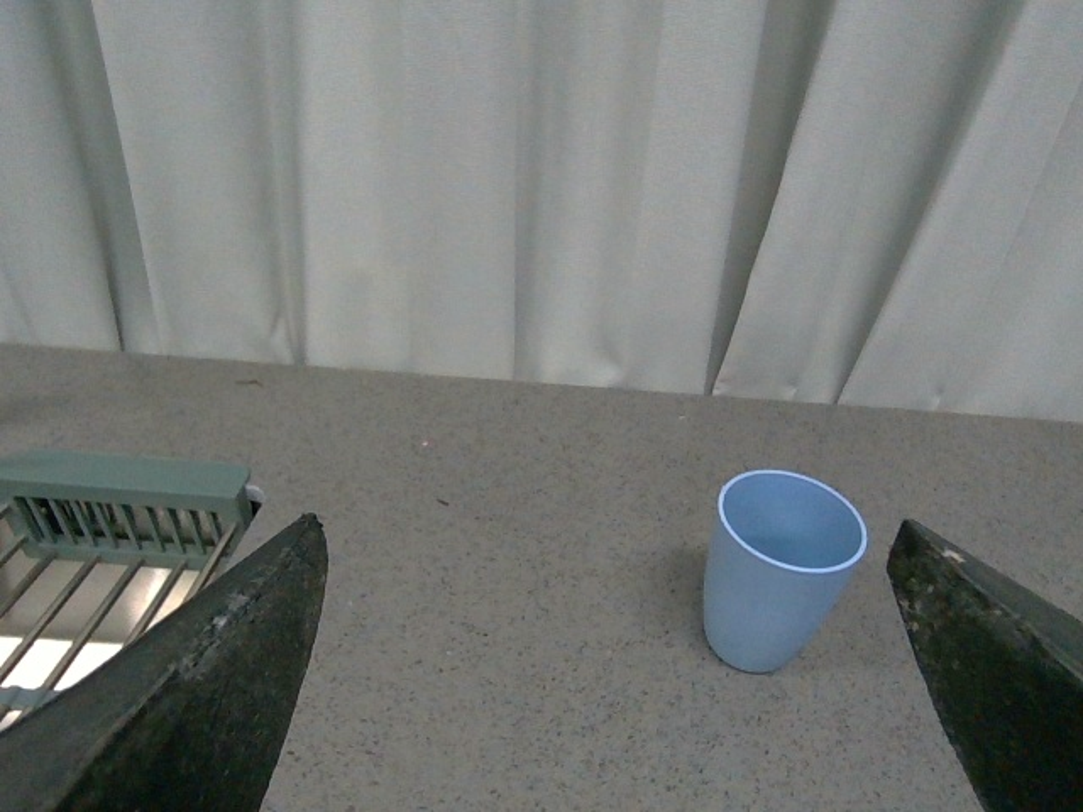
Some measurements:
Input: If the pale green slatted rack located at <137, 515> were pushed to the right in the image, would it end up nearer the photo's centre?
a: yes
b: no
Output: a: yes
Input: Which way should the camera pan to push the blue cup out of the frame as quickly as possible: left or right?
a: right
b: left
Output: b: left
